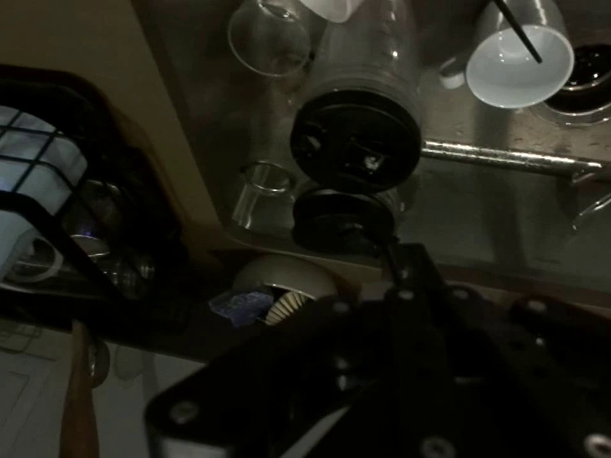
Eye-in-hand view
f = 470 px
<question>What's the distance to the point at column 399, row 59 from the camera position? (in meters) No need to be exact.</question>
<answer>~0.34 m.</answer>
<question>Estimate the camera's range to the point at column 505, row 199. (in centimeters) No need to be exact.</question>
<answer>~53 cm.</answer>
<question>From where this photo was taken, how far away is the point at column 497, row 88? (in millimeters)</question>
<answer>~418 mm.</answer>
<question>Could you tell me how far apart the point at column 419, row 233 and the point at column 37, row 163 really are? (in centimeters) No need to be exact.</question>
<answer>~37 cm.</answer>
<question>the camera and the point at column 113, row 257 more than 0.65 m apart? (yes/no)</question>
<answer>No.</answer>
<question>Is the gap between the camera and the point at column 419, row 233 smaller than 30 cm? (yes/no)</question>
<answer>No.</answer>
